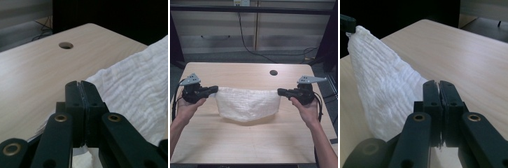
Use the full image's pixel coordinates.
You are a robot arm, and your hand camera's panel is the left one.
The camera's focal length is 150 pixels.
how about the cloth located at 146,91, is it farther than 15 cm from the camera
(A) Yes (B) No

(A)

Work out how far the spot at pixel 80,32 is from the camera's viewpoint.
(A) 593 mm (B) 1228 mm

(A)

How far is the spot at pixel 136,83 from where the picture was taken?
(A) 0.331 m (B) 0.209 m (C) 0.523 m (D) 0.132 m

(B)

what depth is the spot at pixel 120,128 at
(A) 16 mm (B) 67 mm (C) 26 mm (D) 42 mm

(B)

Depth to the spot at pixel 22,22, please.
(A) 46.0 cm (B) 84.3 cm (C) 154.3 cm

(C)

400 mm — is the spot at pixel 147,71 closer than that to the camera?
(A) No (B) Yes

(B)

